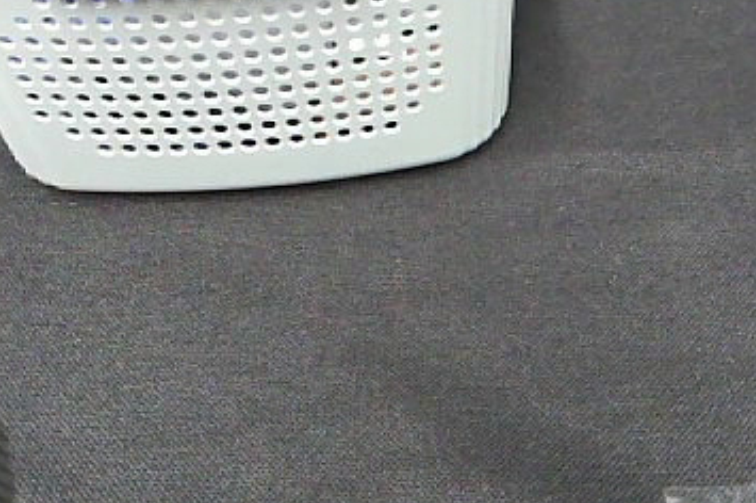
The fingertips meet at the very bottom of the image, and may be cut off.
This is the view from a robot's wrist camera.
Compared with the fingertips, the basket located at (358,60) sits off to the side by 2.5 cm to the left.
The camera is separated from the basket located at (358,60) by 41.9 cm.
